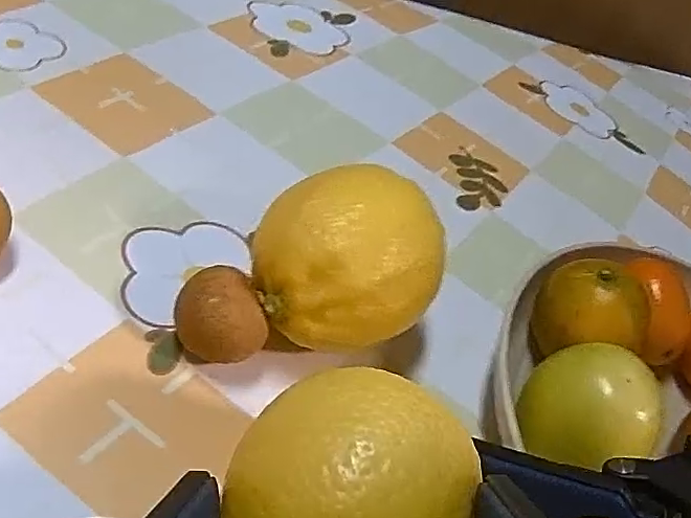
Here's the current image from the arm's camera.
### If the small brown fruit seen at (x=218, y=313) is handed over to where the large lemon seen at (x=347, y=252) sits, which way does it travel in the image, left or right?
right

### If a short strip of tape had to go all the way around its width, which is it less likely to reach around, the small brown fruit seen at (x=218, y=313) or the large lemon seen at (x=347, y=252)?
the large lemon

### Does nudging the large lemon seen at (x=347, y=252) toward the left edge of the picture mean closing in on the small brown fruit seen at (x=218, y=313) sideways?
yes

